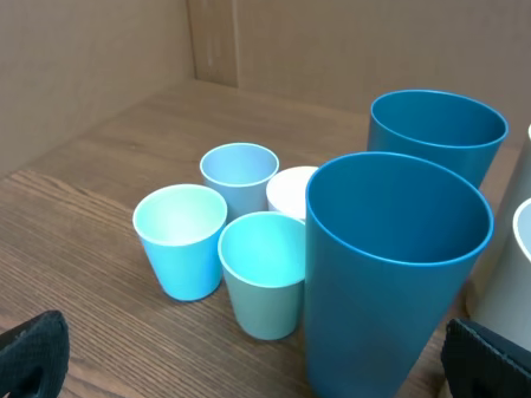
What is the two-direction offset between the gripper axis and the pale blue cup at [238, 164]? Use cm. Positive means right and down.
(-2.3, 7.9)
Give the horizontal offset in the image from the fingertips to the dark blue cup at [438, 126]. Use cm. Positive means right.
14.4
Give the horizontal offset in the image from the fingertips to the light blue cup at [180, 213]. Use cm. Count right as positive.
-7.2
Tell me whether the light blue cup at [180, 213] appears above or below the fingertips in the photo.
above
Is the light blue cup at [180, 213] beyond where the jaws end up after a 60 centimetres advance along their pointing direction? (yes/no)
no
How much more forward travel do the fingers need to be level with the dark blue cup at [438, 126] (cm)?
23.0
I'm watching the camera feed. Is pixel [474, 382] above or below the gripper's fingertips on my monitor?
below
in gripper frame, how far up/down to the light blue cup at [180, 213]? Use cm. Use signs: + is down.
9.7
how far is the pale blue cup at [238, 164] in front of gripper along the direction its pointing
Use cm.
31.0
